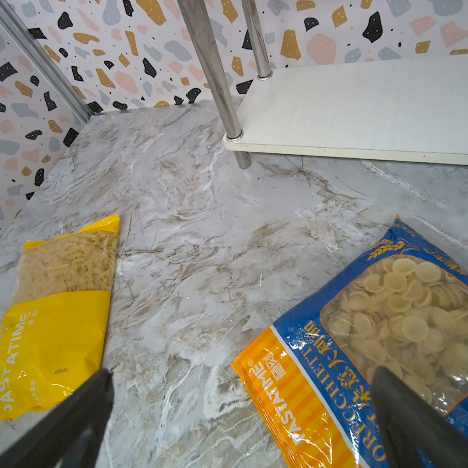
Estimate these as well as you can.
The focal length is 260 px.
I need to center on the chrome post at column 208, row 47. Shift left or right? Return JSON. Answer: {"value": "left"}
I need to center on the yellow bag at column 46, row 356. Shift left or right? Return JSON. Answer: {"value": "left"}
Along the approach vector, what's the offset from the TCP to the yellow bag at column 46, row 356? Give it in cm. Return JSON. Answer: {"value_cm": 18.2}
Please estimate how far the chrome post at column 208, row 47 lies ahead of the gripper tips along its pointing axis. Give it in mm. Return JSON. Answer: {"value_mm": 338}
